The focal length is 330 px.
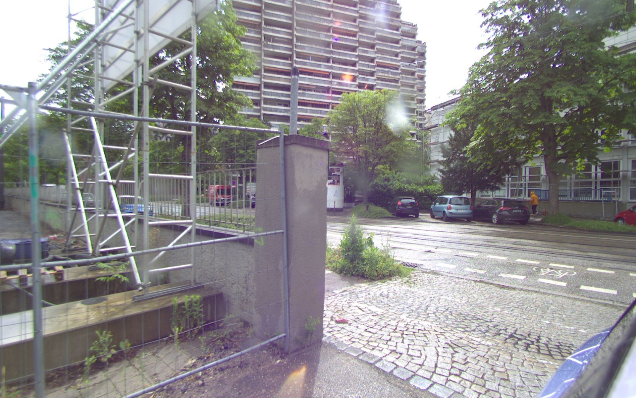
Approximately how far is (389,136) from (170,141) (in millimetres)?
17198

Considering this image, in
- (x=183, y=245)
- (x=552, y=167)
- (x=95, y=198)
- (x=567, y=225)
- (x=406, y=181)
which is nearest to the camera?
(x=183, y=245)

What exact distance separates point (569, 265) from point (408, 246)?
4007mm

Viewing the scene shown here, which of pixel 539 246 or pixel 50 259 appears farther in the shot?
pixel 539 246

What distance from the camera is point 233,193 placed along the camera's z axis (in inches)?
163

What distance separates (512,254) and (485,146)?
42.6ft

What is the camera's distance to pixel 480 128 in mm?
22262

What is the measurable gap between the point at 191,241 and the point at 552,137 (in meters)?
21.8

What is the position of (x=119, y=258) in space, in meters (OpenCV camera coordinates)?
(-3.94, 1.24, 6.67)

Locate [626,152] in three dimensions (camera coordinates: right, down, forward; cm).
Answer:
(2202, -288, 2312)

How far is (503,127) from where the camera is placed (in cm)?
1992

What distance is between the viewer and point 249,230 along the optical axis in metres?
3.37

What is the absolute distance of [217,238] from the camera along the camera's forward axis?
411 centimetres

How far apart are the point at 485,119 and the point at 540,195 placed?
1202cm

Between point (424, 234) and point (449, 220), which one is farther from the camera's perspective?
point (449, 220)

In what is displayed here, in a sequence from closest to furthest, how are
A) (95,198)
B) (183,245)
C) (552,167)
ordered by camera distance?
1. (183,245)
2. (95,198)
3. (552,167)

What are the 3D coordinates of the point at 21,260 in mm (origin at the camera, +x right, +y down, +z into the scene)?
(-4879, 1049, 5485)

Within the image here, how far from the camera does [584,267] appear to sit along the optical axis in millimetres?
7527

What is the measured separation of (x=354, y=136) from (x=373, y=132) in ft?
5.46

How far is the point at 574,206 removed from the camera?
24.8m

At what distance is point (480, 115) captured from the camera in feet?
59.1

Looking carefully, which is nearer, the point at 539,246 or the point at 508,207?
the point at 539,246

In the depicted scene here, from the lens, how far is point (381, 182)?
105 ft
